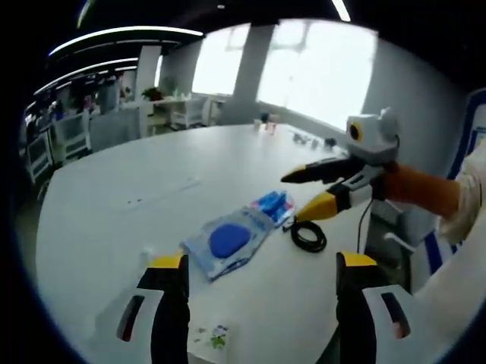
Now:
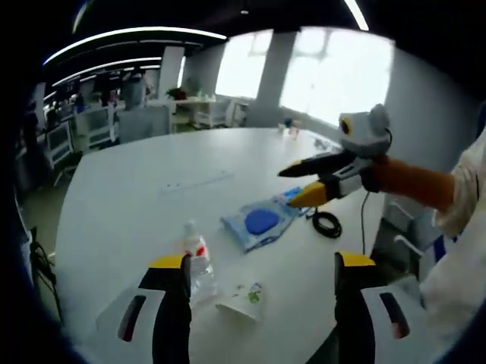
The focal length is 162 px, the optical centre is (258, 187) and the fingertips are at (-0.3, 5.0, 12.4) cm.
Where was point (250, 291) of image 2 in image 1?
[213, 335]
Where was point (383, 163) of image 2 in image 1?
[394, 171]
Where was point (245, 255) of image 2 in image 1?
[209, 286]
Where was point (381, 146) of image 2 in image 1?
[392, 153]
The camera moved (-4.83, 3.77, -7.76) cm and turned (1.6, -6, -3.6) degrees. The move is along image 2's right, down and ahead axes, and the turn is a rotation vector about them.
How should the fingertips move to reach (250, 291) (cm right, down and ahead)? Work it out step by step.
Same point in image 1: (213, 335)
Lens distortion: too large to triangulate
Depth by eye ~ 22.4 cm
Right of the camera ~ -1.2 cm
Down from the camera ~ 17.1 cm
Offset = (right, down, depth) - fingertips = (-1.2, 17.1, 22.4) - (-0.3, 5.0, 12.4) = (-0.9, 12.1, 10.0) cm
Is that point where the fingertips would close? no
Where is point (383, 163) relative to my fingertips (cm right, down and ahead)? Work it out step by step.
Same point in image 1: (394, 171)
Lens distortion: too large to triangulate
Depth by eye ~ 18.6 cm
Right of the camera ~ 18.8 cm
Down from the camera ~ -3.6 cm
Offset = (right, down, depth) - fingertips = (18.8, -3.6, 18.6) - (-0.3, 5.0, 12.4) = (19.1, -8.6, 6.2) cm
Is that point where the fingertips would close? no
